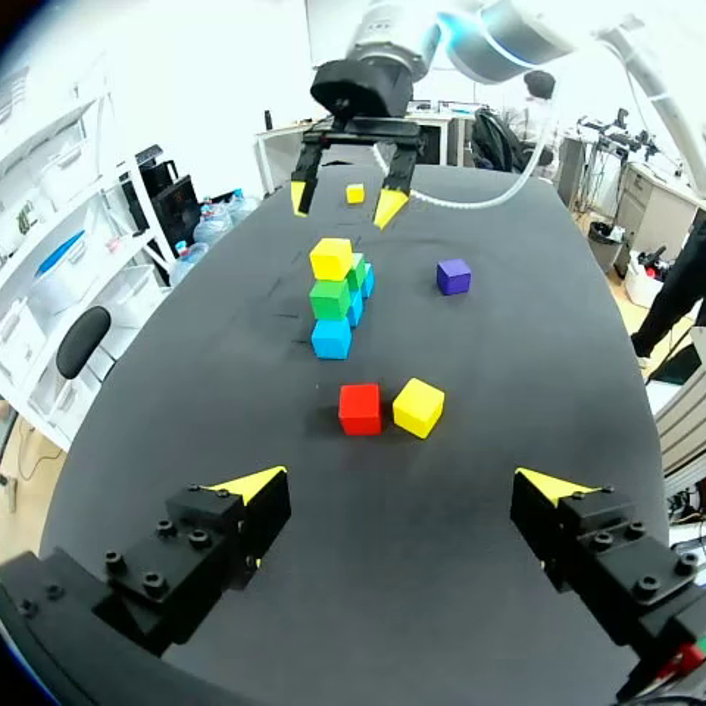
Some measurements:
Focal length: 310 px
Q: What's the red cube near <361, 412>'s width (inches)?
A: About 1.3 in.
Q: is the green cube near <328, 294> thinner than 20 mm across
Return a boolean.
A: False
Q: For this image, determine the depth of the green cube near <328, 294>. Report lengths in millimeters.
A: It's roughly 275 mm from the lens.
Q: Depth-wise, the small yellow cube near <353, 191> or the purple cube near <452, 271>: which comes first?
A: It looks like the purple cube is nearer.
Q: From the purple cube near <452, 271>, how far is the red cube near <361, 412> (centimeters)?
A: Approximately 20.1 cm.
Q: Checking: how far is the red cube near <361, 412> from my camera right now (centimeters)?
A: It's roughly 23.5 cm from the lens.
